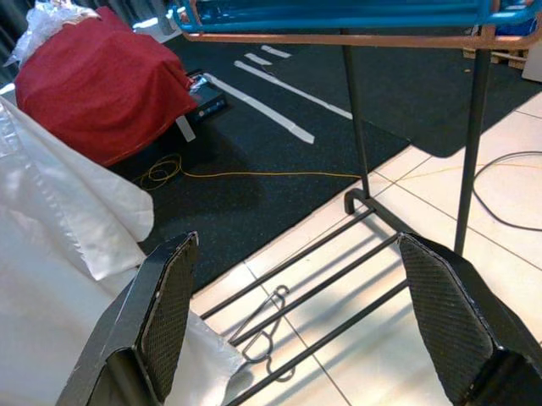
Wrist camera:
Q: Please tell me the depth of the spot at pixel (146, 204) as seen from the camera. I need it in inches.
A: It's roughly 21.4 in from the lens.
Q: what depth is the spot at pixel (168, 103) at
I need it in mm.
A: I'd say 1225 mm.
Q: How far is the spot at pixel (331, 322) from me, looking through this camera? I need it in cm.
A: About 90.4 cm from the camera.
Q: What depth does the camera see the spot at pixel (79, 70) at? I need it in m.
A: I'd say 1.228 m.
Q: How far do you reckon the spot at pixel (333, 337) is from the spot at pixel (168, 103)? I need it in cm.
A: I get 93.6 cm.
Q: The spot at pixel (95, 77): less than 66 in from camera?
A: yep
